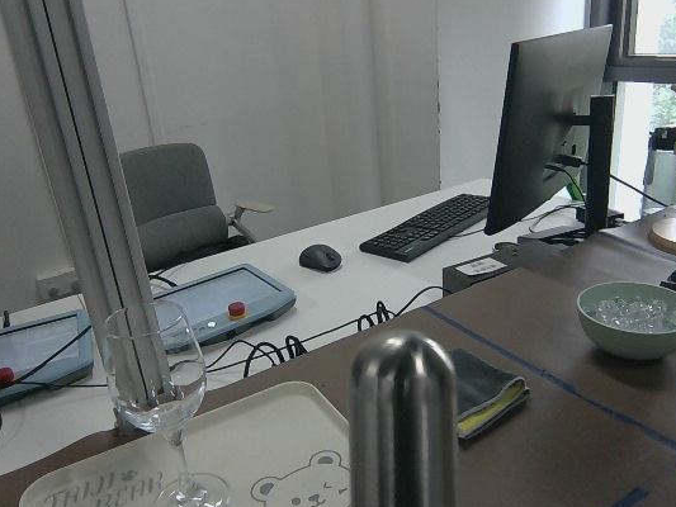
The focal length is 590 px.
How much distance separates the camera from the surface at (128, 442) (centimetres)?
59.7 cm

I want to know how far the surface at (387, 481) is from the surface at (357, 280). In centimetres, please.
96.6 cm

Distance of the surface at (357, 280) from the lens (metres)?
1.071 m

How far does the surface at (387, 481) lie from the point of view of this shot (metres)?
0.106 m

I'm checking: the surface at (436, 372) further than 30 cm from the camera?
No

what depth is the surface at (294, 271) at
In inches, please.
44.2 in

